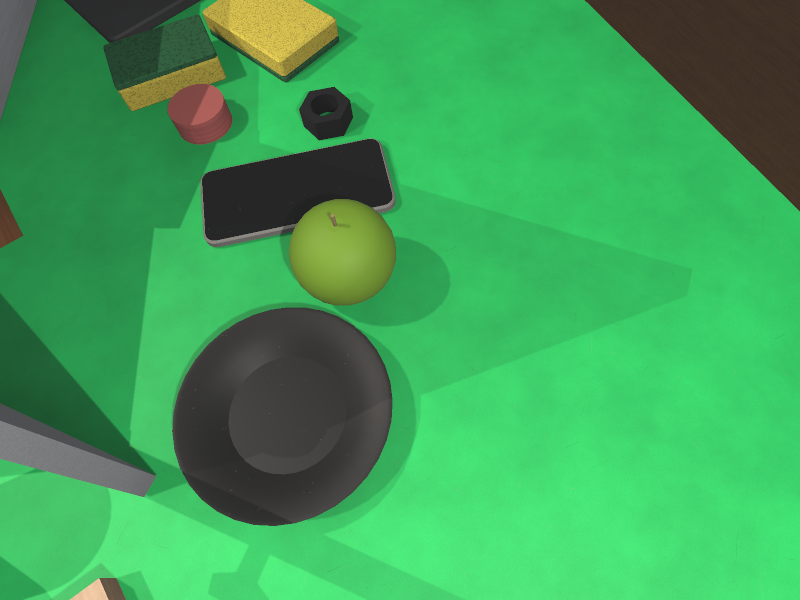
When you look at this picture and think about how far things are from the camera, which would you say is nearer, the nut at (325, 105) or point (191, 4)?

the nut at (325, 105)

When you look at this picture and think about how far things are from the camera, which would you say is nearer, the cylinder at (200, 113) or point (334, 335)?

point (334, 335)

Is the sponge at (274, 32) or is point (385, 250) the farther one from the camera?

the sponge at (274, 32)

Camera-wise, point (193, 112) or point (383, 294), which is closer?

point (383, 294)

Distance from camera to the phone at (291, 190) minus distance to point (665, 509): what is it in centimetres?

11.4 centimetres

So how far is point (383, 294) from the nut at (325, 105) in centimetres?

19.3 centimetres

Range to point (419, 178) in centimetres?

45.3 centimetres

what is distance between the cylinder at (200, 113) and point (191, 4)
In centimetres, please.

18.3 centimetres

